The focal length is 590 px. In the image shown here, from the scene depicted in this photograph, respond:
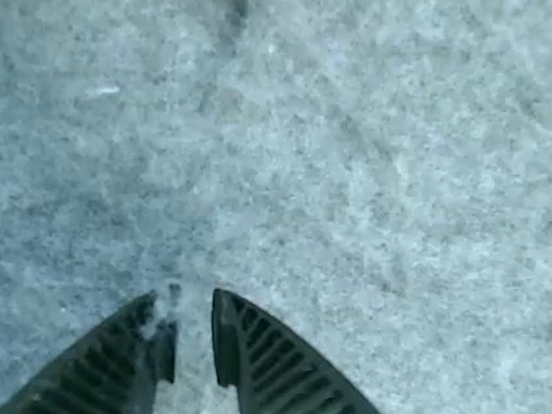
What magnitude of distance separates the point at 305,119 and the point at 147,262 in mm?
49

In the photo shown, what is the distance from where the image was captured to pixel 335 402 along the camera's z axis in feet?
0.301

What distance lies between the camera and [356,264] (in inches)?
5.42

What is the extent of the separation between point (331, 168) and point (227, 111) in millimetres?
28

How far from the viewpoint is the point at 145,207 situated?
0.425 feet

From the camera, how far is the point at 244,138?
0.135m

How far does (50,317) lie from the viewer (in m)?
0.123

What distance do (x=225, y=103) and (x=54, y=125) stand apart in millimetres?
39

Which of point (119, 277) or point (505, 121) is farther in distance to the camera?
point (505, 121)

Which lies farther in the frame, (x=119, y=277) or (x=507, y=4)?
(x=507, y=4)

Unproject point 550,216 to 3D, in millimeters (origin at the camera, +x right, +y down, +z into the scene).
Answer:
(66, 2, 148)

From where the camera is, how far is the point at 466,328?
142 millimetres

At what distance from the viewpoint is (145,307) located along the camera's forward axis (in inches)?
4.63

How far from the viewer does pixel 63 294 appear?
0.124m

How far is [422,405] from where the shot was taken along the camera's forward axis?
138 mm

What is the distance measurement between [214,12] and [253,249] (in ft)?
0.185

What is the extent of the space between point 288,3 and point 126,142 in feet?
0.167

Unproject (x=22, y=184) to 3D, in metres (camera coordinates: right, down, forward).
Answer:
(-0.055, -0.005, 0.125)

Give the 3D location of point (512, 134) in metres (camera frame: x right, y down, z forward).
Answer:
(0.058, -0.018, 0.148)
